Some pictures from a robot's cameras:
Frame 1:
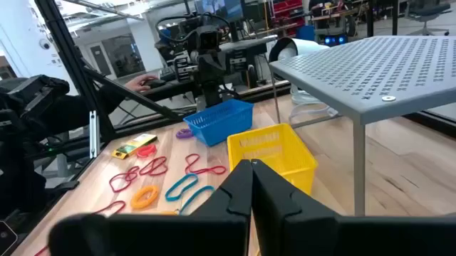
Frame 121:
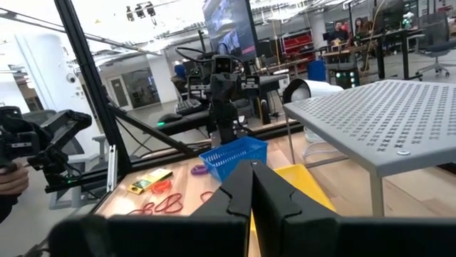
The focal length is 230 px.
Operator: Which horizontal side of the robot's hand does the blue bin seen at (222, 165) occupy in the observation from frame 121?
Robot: left
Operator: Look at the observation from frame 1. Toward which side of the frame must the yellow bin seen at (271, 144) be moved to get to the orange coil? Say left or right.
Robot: left
